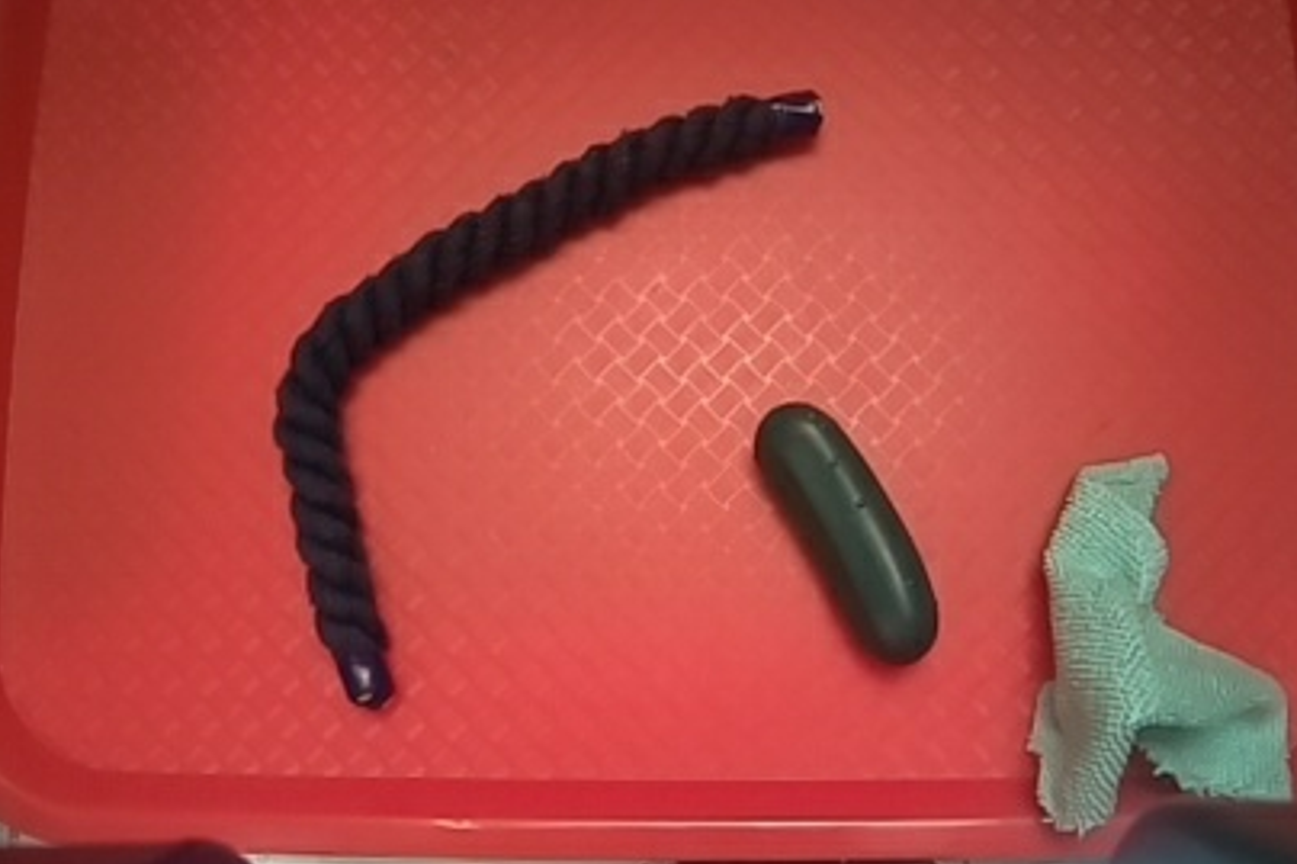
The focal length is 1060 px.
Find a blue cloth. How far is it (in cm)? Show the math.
Location: (1144, 656)
Edge pixels: (1113, 465), (1167, 778)
Size in pixels = sqrt((1167 - 1113)^2 + (778 - 465)^2) = 318 px
Real size: about 8.3 cm
Depth = focal length * real size / size in pixels = 1060 * 8.3 / 318 = 27.7 cm
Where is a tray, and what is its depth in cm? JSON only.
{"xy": [646, 801], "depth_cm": 28.1}
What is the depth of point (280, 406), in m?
0.29
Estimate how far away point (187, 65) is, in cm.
31.4
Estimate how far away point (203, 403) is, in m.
0.30
